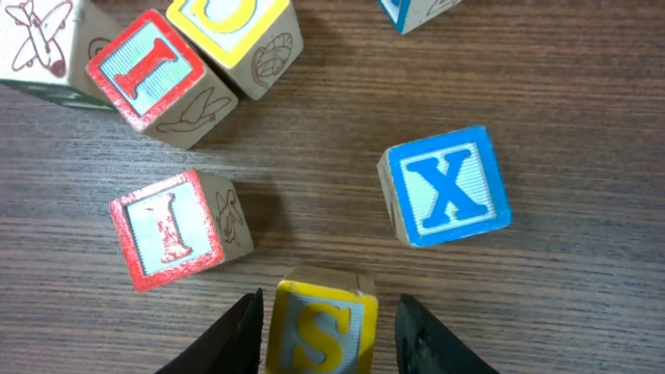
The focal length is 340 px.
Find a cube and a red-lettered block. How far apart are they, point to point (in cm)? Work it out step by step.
Cube: at (179, 218), depth: about 10.2 cm
Red-lettered block: at (162, 87), depth: about 10.3 cm
Difference across the image: about 4.1 cm
Depth difference = 10.3 - 10.2 = 0.1 cm
Straight-line distance = sqrt(difference across the image^2 + depth difference^2) = sqrt(4.1^2 + 0.1^2) = 4.1 cm
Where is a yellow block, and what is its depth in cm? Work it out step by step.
Pixel: (326, 302)
Edge pixels: (272, 317), (375, 329)
Apparent size = sqrt((375 - 272)^2 + (329 - 317)^2) = 104 px
Physical size: about 3.0 cm
Depth = focal length * physical size / apparent size = 340 * 3.0 / 104 = 9.8 cm
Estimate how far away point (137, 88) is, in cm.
10.5
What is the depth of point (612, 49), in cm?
12.9
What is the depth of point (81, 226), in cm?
13.6
